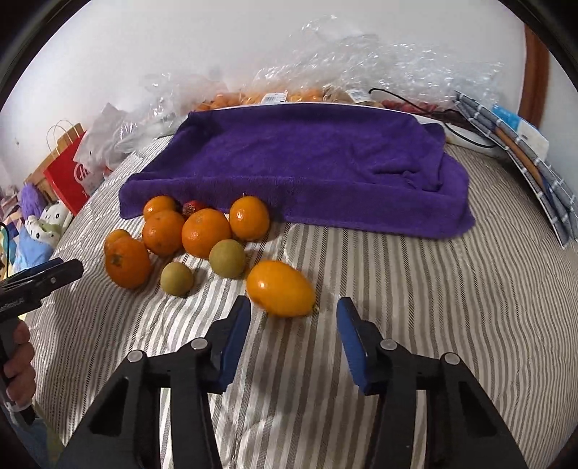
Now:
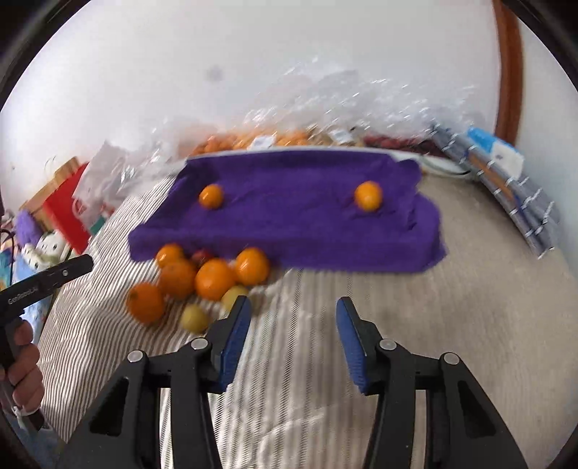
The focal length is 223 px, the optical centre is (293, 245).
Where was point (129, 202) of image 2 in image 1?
[128, 160]
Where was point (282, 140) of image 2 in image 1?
[295, 96]
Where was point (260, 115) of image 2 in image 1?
[272, 73]
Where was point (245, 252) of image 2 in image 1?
[242, 201]
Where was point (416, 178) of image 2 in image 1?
[441, 140]
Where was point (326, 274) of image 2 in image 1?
[336, 234]
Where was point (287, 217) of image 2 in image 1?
[296, 168]
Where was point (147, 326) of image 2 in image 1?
[128, 287]
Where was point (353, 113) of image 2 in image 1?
[372, 74]
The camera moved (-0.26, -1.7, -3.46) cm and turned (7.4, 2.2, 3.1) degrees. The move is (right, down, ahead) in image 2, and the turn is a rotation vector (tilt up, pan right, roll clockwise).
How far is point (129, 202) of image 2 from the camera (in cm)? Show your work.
Same point in image 1: (128, 160)
Lens distortion: too large to triangulate
Estimated depth ~ 37.8 cm
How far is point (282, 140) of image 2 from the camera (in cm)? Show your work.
Same point in image 1: (295, 96)
Lens distortion: too large to triangulate
Estimated depth ~ 39.7 cm
